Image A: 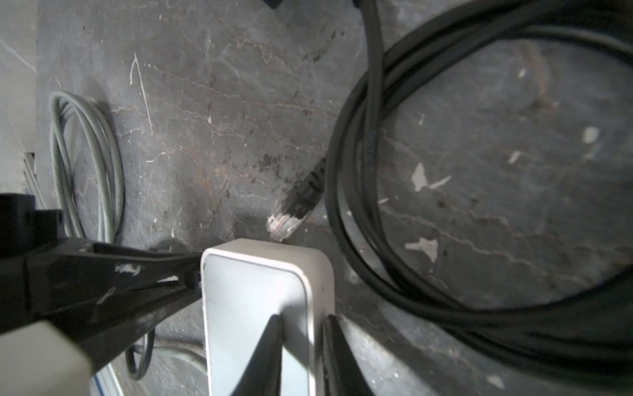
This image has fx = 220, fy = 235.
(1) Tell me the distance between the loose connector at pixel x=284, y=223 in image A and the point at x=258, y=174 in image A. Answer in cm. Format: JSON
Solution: {"estimate_cm": 3.5}
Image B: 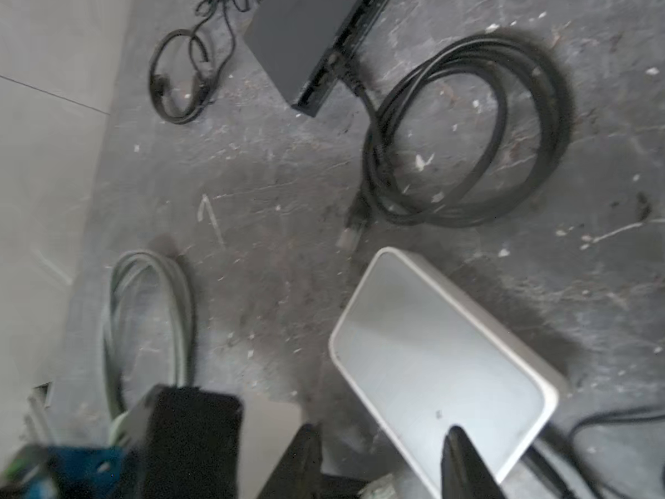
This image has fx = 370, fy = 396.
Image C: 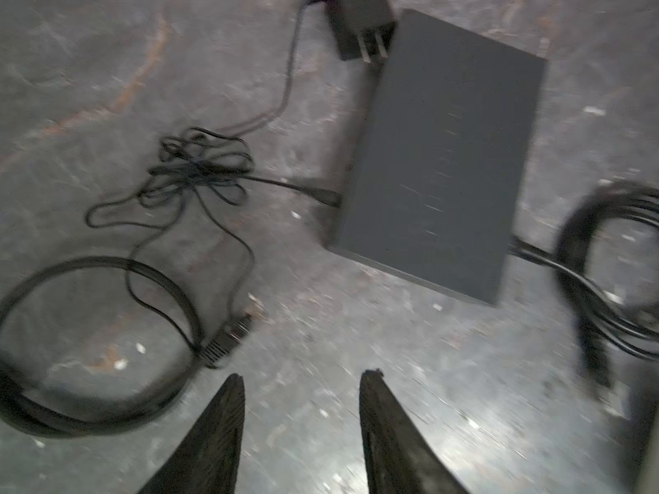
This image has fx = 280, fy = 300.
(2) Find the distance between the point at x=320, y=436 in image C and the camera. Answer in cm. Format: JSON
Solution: {"estimate_cm": 17.4}
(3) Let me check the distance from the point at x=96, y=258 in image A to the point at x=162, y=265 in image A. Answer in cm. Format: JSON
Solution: {"estimate_cm": 2.8}
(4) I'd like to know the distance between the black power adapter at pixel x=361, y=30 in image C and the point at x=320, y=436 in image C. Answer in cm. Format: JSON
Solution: {"estimate_cm": 24.4}
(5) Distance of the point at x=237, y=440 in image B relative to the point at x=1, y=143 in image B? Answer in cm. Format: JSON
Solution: {"estimate_cm": 71.0}
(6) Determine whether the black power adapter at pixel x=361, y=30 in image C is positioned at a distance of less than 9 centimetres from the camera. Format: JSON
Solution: {"estimate": false}
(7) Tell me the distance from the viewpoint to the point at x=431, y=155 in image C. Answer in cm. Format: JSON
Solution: {"estimate_cm": 17.9}
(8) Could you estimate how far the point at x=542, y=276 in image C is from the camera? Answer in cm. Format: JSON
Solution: {"estimate_cm": 20.9}
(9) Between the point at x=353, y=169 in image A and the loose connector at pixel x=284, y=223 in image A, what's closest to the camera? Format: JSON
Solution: {"estimate": "point at x=353, y=169 in image A"}
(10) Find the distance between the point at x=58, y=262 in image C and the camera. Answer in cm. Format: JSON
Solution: {"estimate_cm": 15.9}
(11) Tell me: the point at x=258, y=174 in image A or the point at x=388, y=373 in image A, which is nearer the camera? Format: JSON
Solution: {"estimate": "point at x=388, y=373 in image A"}
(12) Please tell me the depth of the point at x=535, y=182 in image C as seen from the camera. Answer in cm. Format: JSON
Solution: {"estimate_cm": 21.7}
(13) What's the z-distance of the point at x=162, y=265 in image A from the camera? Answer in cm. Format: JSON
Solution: {"estimate_cm": 12.0}
